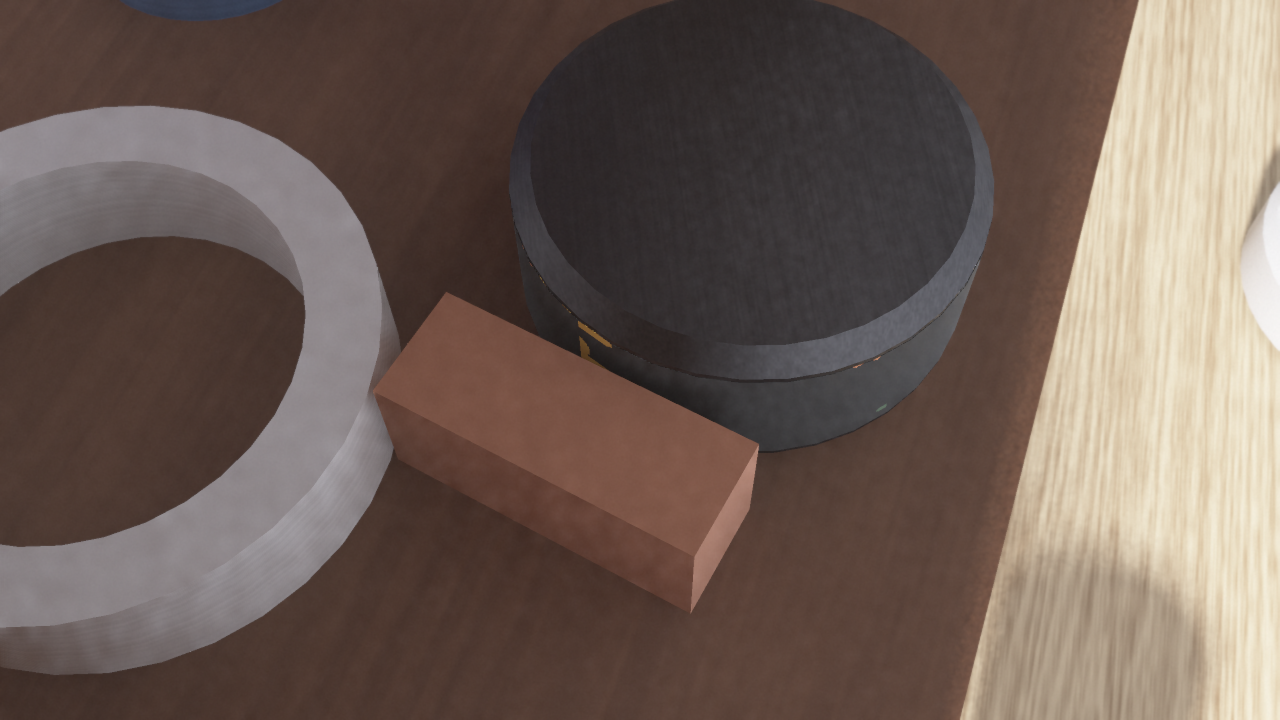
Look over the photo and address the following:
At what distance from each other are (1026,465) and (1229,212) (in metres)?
0.174

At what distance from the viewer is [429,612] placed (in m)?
0.233

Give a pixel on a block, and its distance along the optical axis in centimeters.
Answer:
(569, 449), 22.0 centimeters

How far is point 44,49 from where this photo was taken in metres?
0.298

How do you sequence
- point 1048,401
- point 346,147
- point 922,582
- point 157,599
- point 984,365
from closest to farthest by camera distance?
point 157,599 → point 922,582 → point 984,365 → point 346,147 → point 1048,401

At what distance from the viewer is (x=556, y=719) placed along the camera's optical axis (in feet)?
0.735

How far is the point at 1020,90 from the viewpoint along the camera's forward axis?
28.9 centimetres

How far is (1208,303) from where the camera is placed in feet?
2.039

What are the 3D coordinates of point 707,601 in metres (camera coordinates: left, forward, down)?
(-0.012, 0.234, 0.041)

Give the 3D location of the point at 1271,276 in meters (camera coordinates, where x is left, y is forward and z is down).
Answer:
(-0.274, 0.594, -0.036)

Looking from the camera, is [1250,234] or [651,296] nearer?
[651,296]

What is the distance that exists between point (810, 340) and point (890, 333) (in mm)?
14

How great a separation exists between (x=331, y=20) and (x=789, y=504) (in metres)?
0.150

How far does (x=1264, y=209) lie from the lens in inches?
24.17

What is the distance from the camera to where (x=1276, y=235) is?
23.53 inches

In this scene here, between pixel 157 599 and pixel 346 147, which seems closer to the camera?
pixel 157 599

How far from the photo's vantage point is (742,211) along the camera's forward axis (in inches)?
9.11

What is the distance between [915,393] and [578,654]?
0.258 feet
